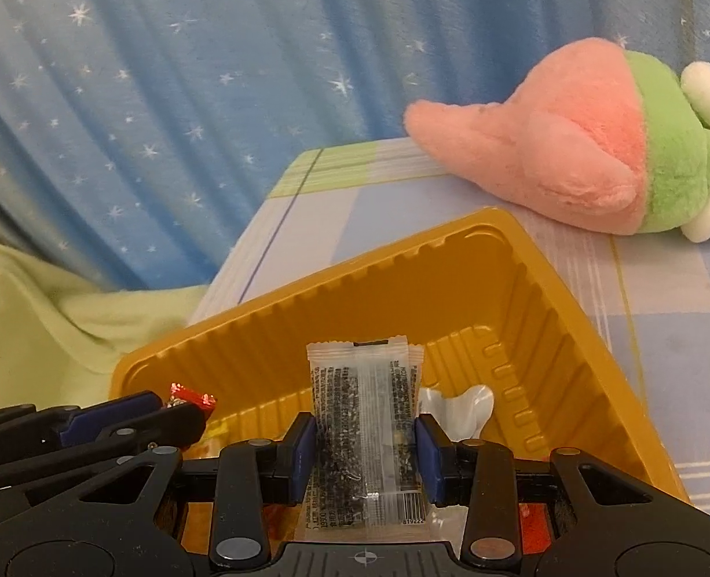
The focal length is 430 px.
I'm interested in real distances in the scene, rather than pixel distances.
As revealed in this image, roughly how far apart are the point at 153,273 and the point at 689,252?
3.276 feet

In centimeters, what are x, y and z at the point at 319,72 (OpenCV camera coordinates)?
(-4.4, -26.3, 47.9)

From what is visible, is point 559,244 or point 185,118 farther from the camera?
point 185,118

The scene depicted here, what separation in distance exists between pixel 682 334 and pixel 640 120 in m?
0.131

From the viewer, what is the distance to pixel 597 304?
249 mm

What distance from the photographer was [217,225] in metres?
0.732

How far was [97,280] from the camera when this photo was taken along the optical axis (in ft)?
3.178

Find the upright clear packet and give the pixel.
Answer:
(363, 417)

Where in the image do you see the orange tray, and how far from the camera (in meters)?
(569, 325), 0.174 meters

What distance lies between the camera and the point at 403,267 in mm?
243

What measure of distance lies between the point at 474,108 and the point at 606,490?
316 millimetres

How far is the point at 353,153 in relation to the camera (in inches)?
19.30

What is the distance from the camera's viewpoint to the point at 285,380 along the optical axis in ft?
0.900

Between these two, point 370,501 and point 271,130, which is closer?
point 370,501

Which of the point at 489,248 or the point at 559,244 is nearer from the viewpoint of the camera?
the point at 489,248

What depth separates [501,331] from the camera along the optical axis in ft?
0.816

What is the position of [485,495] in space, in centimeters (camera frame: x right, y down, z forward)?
(2.4, 3.8, 7.0)

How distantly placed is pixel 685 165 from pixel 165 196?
28.72 inches

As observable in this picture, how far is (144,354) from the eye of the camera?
261mm
